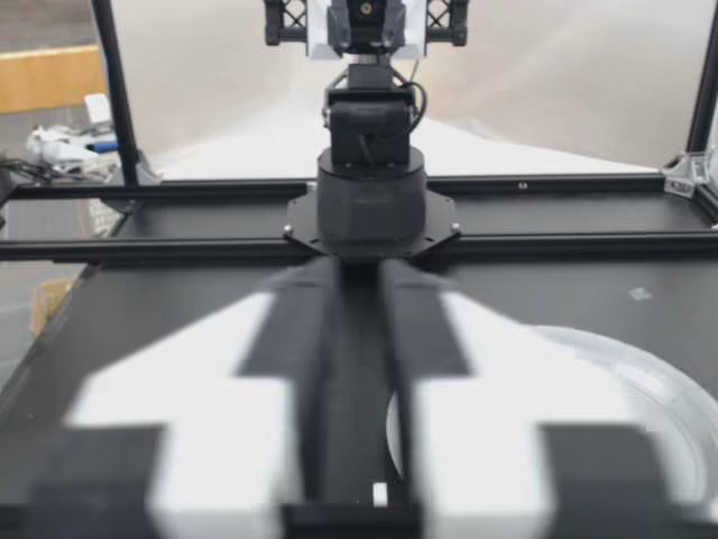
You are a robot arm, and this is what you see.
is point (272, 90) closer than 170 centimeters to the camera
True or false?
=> true
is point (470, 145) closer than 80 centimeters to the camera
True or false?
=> false
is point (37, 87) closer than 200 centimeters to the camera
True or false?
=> false
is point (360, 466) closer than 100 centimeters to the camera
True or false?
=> true
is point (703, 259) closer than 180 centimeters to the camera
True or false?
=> true
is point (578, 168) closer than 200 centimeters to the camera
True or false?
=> true
